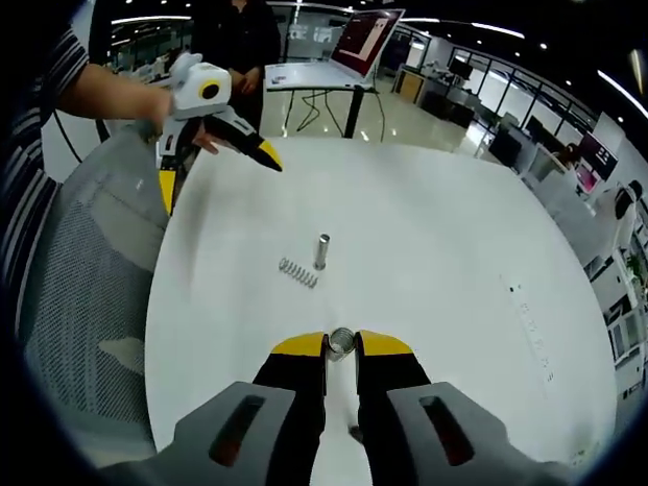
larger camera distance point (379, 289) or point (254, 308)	Point (379, 289).
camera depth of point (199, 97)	18 cm.
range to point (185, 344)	20 cm.
